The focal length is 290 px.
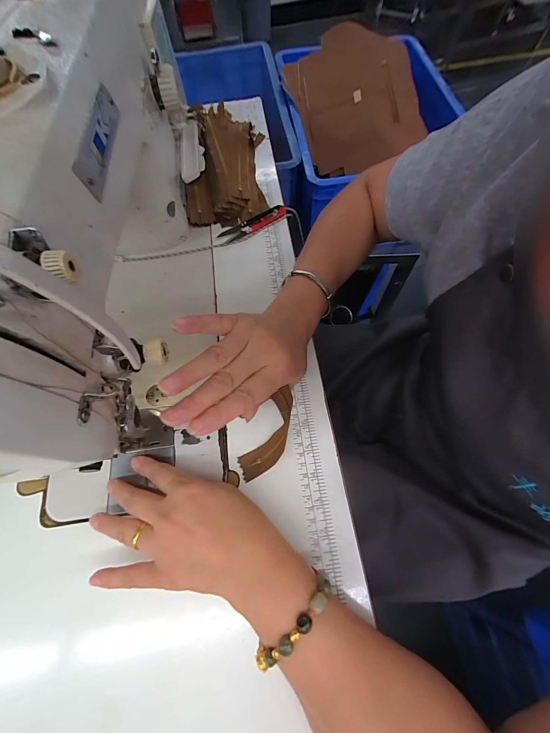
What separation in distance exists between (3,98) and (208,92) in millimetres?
971

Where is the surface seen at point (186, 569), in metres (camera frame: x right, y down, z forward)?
(-0.066, 0.152, 0.219)

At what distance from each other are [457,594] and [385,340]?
36.0cm

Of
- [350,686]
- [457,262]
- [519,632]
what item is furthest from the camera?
[519,632]

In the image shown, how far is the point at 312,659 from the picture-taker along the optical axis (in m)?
0.193

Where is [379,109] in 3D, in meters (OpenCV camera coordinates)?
(0.204, -0.504, 0.573)

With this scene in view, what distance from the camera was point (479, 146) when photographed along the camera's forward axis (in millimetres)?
239

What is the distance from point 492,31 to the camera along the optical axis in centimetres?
166.3

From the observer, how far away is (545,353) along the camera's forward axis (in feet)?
0.645

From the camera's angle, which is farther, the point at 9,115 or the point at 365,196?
the point at 365,196

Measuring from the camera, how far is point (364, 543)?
32.3 centimetres

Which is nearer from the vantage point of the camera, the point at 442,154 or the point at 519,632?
the point at 442,154

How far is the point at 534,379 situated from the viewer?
202mm

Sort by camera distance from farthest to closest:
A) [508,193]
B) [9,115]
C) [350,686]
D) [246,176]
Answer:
1. [246,176]
2. [508,193]
3. [350,686]
4. [9,115]

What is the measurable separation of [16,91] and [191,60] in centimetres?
85.9

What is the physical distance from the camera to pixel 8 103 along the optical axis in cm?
16.4

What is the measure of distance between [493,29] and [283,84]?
205.5 centimetres

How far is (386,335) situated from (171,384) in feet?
1.367

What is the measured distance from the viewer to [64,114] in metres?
0.184

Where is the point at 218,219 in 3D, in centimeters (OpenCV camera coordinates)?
(-8.1, -21.2, 42.3)

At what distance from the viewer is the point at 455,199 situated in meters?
0.265

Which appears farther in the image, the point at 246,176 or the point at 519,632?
the point at 519,632

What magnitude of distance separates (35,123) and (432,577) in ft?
1.736
